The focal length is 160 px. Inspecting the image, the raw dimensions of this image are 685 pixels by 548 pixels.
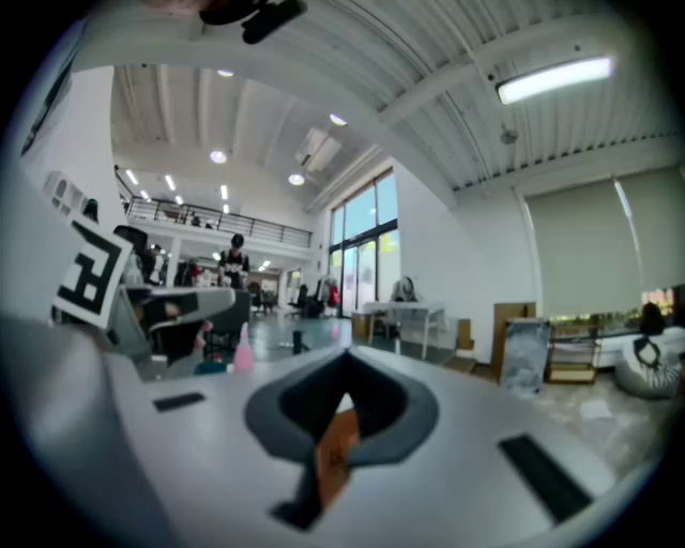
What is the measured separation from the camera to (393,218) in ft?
13.02

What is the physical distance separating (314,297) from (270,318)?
5.342ft

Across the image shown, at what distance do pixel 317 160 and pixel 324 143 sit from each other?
0.71 meters

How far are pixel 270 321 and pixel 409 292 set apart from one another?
3.62 metres

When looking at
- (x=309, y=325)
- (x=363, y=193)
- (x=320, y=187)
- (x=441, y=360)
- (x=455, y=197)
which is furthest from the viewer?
(x=320, y=187)

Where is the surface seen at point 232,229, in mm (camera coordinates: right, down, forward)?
(-4384, -1473, 5263)

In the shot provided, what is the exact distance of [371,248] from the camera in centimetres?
456.4

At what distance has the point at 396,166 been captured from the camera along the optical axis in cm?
357.3

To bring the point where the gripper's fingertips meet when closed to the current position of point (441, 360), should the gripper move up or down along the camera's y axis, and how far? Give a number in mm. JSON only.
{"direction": "down", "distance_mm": 1164}

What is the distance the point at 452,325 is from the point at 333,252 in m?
4.72

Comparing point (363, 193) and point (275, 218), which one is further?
point (275, 218)

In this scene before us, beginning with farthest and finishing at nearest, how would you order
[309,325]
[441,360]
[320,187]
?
1. [320,187]
2. [309,325]
3. [441,360]

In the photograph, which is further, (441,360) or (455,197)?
(455,197)

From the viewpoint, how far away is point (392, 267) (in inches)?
152.66

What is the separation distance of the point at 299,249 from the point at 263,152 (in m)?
4.20

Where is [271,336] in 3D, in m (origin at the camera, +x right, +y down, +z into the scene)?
(-1.388, 1.239, 2.618)

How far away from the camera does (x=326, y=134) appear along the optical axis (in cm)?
372.6

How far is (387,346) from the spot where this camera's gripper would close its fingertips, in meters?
2.74

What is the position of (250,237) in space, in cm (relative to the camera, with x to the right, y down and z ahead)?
(-365.0, -117.5, 545.2)

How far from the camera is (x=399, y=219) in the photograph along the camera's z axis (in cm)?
339.3

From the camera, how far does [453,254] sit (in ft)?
7.83

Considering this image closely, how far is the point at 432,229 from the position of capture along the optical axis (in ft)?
8.94

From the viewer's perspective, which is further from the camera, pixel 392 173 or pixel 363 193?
pixel 363 193

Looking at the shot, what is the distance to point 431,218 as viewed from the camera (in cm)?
275.5

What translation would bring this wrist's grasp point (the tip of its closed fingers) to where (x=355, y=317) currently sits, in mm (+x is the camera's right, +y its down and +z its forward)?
(177, 1011, 3278)

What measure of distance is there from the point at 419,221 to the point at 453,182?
39.37 inches

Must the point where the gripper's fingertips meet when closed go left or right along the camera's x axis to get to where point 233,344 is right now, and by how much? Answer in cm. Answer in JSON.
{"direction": "left", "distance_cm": 136.9}
